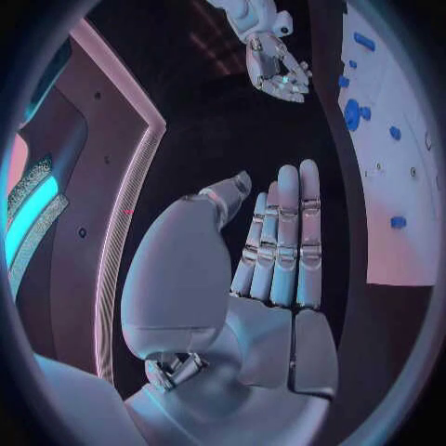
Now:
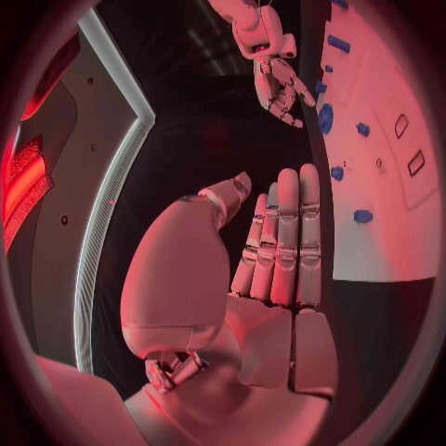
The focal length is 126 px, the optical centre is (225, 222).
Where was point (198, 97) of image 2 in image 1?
[208, 99]
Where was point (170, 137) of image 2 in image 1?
[183, 142]
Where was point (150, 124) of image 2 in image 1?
[161, 131]
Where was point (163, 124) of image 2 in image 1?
[174, 130]
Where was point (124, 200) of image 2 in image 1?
[140, 209]
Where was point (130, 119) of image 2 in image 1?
[141, 128]
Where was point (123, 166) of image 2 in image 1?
[137, 176]
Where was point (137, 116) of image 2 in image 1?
[147, 125]
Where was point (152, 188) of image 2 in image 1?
[169, 195]
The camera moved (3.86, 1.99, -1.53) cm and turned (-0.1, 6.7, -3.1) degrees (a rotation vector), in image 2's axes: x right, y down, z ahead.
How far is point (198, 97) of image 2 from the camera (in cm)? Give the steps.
Match in image 1: (208, 99)
Lens distortion: too large to triangulate
Depth by eye ≈ 112.4 cm
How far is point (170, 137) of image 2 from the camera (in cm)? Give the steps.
Match in image 1: (183, 142)
Lens distortion: too large to triangulate
Depth by eye ≈ 106.8 cm
